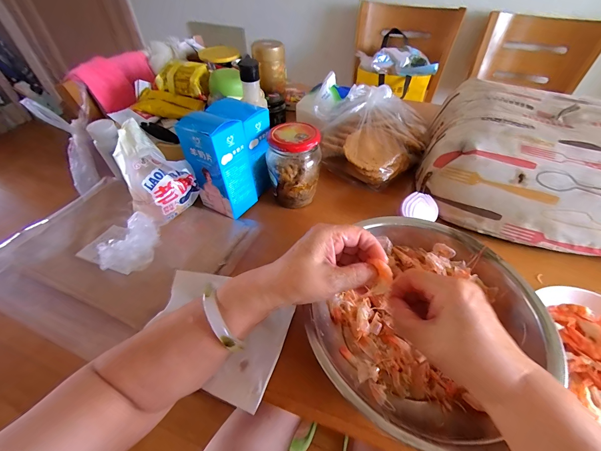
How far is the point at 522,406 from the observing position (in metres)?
0.190

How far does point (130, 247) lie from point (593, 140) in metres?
0.718

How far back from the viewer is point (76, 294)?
37.9cm

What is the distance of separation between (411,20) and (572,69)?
614 millimetres

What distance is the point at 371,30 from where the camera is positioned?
1120 mm

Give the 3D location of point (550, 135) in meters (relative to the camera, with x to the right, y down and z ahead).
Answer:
(0.399, -0.143, 0.440)

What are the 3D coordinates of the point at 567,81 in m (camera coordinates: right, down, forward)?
(1.007, -0.542, 1.037)

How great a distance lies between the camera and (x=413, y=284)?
0.253 m

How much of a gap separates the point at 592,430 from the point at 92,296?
0.515m

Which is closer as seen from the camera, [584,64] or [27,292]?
[27,292]

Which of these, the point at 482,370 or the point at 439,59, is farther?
the point at 439,59

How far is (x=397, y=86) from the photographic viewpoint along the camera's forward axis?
1.080 m

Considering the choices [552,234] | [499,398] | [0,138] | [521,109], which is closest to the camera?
[499,398]

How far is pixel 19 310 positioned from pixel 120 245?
0.539ft

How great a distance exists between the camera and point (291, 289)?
0.843 feet

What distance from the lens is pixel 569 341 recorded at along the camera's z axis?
319mm

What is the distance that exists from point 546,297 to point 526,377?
23.4 centimetres

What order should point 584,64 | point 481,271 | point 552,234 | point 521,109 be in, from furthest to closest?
point 584,64
point 521,109
point 552,234
point 481,271

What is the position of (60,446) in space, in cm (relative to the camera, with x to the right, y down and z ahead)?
(-20.4, 18.8, 23.4)

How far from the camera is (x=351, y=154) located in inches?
19.93

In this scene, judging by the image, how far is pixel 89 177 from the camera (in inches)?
24.85

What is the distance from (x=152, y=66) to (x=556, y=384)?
0.890 m

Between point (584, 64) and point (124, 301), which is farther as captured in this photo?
point (584, 64)
